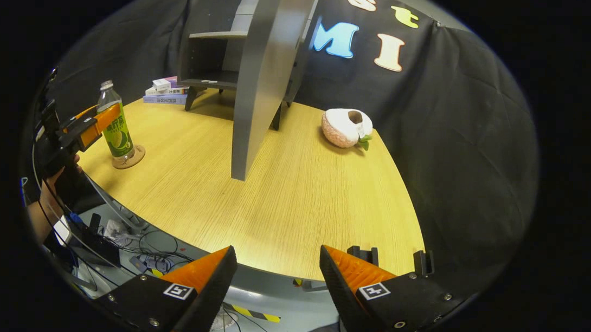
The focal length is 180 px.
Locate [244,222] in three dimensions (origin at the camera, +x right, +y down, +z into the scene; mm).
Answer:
(-78, 100, 251)

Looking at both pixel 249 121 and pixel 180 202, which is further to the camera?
pixel 180 202

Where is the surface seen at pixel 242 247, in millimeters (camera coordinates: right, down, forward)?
(-74, 133, 214)

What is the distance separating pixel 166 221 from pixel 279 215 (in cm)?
19.0

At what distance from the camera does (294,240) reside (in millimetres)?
249

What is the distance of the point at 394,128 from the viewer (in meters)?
0.893

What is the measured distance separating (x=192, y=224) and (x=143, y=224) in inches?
42.66

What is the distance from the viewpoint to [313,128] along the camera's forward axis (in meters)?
0.589

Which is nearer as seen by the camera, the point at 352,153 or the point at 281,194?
the point at 281,194

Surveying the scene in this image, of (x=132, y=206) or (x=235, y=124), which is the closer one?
(x=235, y=124)

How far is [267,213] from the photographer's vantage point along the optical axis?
0.912ft

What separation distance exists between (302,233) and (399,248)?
219mm

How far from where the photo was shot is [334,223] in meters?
0.294

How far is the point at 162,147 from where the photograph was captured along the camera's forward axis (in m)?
0.325

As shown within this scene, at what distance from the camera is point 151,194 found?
0.740 ft

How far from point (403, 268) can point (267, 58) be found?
1.343 feet

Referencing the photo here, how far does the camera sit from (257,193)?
30.7 centimetres
